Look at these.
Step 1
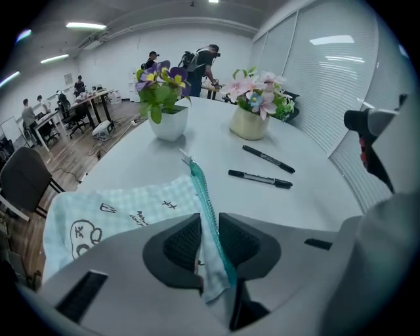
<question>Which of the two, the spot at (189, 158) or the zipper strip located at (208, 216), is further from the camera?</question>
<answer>the spot at (189, 158)</answer>
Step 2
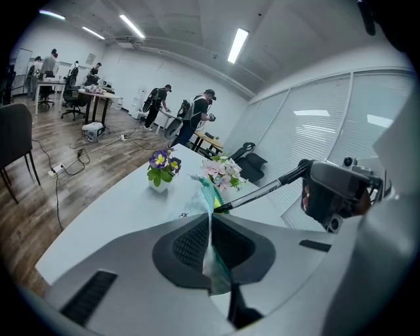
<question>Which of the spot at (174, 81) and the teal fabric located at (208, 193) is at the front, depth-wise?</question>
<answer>the teal fabric located at (208, 193)</answer>
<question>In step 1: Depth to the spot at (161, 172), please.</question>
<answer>155 mm</answer>
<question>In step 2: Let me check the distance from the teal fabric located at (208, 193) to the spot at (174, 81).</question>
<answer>4303 mm</answer>
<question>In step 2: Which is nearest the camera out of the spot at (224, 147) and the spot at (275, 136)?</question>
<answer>the spot at (275, 136)</answer>
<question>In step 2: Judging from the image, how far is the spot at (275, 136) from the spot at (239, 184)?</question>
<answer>1213 mm</answer>
